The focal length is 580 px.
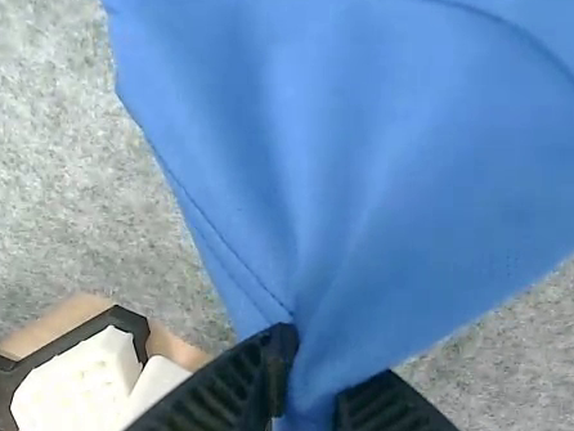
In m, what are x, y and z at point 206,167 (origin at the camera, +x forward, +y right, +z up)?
(0.171, -0.023, 0.014)

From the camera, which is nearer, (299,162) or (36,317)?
(299,162)

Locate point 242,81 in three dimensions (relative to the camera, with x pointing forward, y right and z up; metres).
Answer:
(0.164, -0.012, 0.037)

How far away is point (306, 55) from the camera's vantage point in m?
0.159

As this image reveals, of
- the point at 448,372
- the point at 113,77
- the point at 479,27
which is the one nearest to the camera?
the point at 479,27

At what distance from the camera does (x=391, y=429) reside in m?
0.099

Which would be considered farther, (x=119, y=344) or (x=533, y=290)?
(x=119, y=344)

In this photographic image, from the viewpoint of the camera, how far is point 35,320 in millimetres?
244

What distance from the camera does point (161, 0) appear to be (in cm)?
16.3

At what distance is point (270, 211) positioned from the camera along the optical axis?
0.553 ft

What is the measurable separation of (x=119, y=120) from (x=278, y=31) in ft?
0.219

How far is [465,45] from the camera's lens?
5.95 inches

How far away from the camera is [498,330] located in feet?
0.686

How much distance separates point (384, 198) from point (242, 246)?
0.146 ft

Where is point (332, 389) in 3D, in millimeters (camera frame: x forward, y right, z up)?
(118, 9, -36)

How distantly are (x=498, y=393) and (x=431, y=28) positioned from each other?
0.479ft

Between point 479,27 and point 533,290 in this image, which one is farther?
point 533,290

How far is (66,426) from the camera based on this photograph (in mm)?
241

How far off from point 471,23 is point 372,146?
0.132 feet

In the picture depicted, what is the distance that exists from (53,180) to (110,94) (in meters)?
0.040

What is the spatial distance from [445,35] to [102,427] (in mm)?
197

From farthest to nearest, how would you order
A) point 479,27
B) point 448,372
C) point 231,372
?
point 448,372 > point 479,27 > point 231,372

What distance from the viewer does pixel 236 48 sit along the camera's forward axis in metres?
0.163
